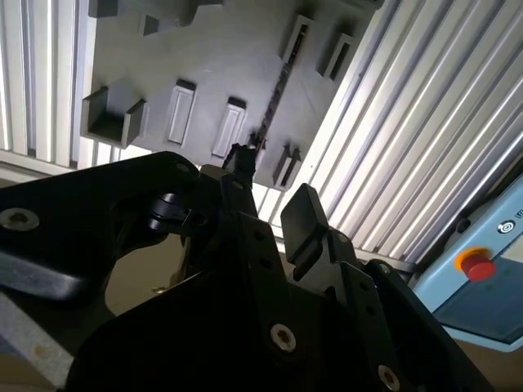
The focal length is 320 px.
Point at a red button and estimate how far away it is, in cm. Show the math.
Pixel: (478, 267)
Edge pixels: (466, 275), (489, 259)
Size in the image = √((489 − 466)² + (275 − 259)²) = 28 px
Physical size ≈ 2.8 cm
Depth = focal length × physical size / size in the image = 320 × 2.8 / 28 = 32.0 cm
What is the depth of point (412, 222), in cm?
37.6
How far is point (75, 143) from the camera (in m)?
0.32
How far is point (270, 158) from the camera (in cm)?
32.0
